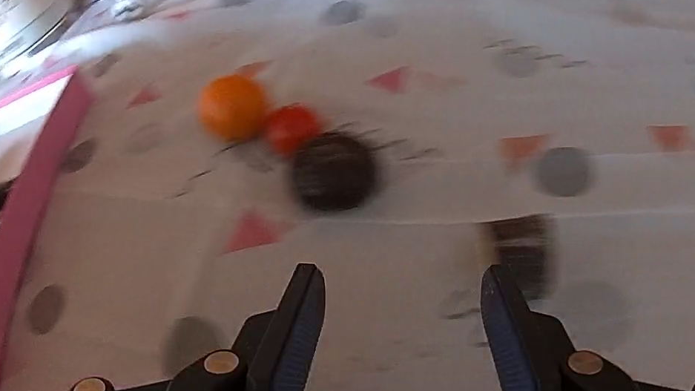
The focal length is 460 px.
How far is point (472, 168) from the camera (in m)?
0.218
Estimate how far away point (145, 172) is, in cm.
24.2
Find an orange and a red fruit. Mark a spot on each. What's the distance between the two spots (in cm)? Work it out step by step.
Orange: at (232, 106), depth ≈ 23.1 cm
Red fruit: at (290, 126), depth ≈ 22.8 cm
Offset across the image ≈ 3.5 cm
Depth offset = 23.1 - 22.8 = 0.3 cm
Distance = sqrt(offset across the image^2 + depth offset^2) = sqrt(3.5^2 + 0.3^2) = 3.5 cm
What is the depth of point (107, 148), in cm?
26.2
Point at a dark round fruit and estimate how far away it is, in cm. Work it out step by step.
Location: (335, 169)
Edges: (291, 174), (377, 168)
Span in pixels = sqrt((377 - 291)^2 + (174 - 168)^2) = 86 px
True span ≈ 4.0 cm
Depth = focal length * true span / span in pixels = 460 * 4.0 / 86 = 21.4 cm
